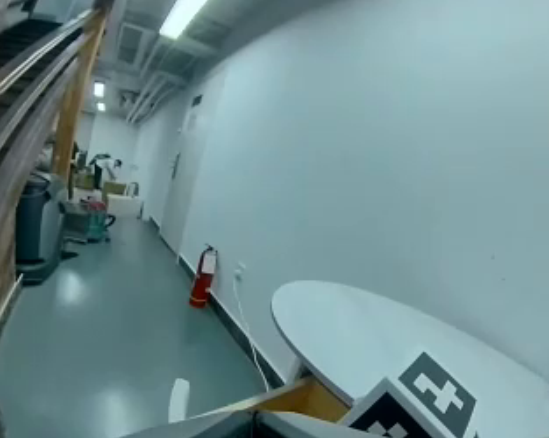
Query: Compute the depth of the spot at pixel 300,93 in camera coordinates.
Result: 156.7 cm or so.
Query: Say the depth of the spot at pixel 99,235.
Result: It's 260.9 cm away.
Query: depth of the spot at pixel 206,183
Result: Approximately 249.1 cm.
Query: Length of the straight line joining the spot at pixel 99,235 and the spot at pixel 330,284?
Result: Around 284.5 cm.
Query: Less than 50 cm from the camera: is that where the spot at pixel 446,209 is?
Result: no
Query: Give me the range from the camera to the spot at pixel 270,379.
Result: 125.8 cm, roughly.
